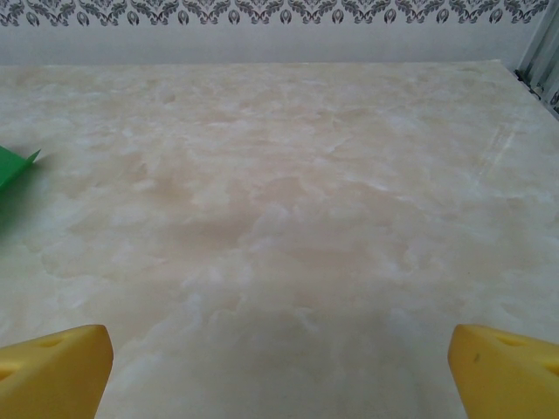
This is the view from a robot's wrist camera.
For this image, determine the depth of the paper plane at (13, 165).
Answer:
about 0.262 meters
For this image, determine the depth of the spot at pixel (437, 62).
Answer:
about 0.417 meters
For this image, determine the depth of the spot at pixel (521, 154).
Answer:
about 0.280 meters
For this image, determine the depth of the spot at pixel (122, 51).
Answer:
about 0.420 meters
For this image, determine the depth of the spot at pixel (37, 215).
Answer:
about 0.241 meters
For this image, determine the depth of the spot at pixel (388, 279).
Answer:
about 0.201 meters
